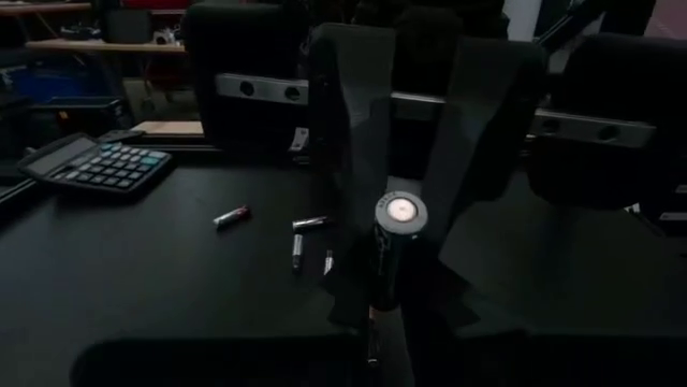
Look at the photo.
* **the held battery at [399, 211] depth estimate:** 0.08 metres.
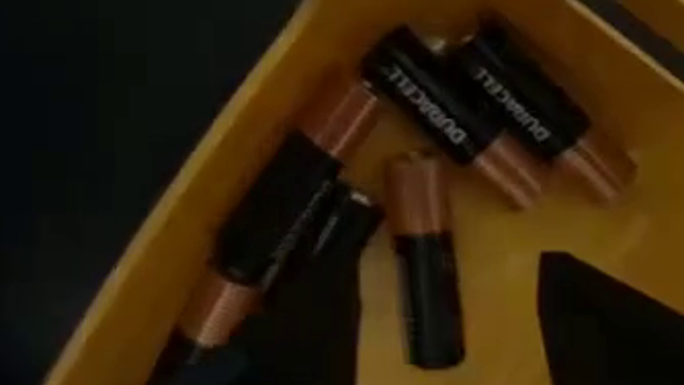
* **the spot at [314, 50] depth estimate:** 0.12 metres.
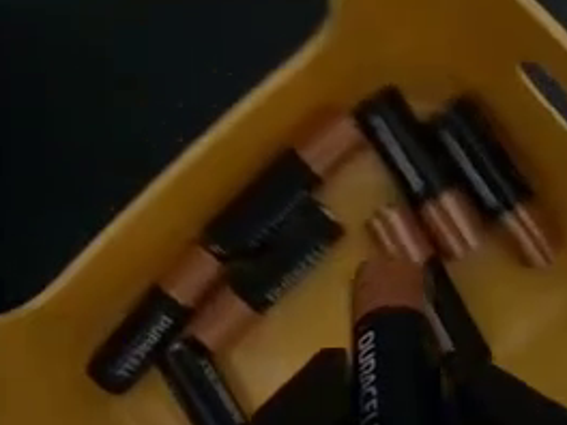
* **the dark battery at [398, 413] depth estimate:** 0.09 metres.
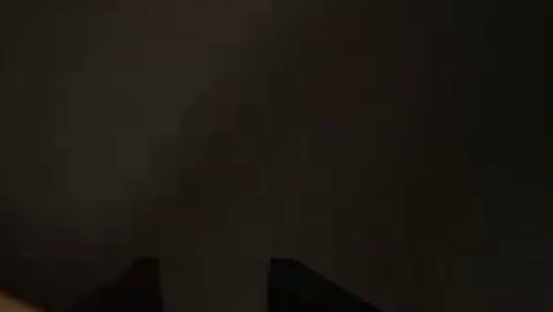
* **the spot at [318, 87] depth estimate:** 0.29 metres.
